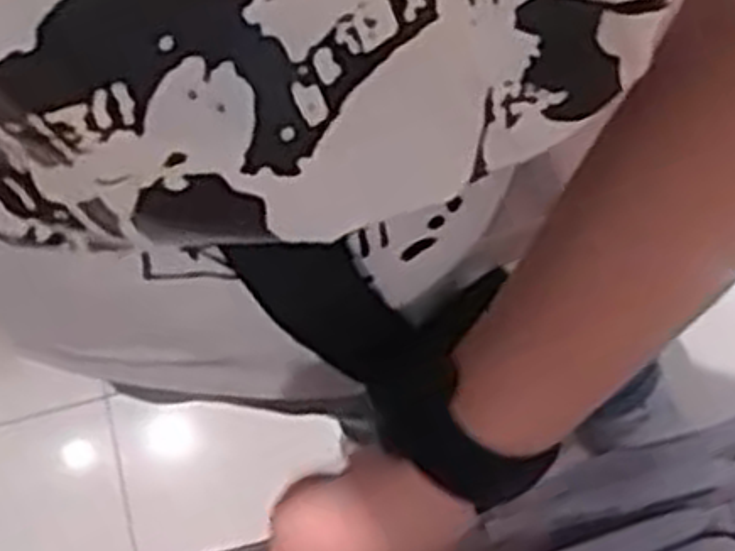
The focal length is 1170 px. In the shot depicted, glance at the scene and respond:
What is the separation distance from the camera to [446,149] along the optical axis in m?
0.28

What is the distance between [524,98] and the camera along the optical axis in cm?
28.5

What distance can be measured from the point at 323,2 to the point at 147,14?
0.04m

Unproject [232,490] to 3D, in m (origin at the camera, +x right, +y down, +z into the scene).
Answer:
(-0.143, 0.242, 1.371)

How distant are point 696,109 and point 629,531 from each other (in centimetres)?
22.7

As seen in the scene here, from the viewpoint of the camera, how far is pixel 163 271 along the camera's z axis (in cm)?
40.3

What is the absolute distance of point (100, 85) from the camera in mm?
231

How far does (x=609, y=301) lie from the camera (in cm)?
34.0

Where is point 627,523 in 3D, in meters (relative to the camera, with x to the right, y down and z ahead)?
(0.108, 0.103, 0.473)

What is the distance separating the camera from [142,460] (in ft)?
4.53

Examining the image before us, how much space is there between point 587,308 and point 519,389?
0.114 ft

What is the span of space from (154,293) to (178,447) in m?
1.00

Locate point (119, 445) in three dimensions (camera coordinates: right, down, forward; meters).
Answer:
(-0.264, 0.189, 1.384)

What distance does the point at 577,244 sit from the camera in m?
0.34

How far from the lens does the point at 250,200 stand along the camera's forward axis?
25.8 cm

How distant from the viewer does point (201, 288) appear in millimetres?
405
